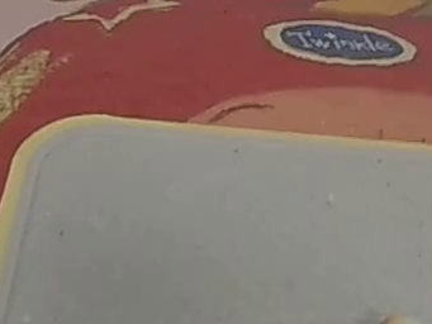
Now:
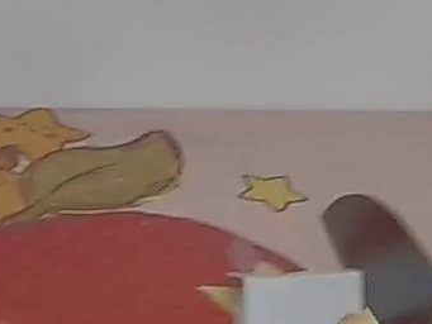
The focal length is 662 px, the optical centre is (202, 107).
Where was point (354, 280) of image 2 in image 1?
out of view
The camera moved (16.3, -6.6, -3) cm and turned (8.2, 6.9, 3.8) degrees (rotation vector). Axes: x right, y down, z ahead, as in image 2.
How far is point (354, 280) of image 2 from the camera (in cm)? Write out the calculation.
In image 1: out of view, so can't triangulate
Depth: about 29.2 cm
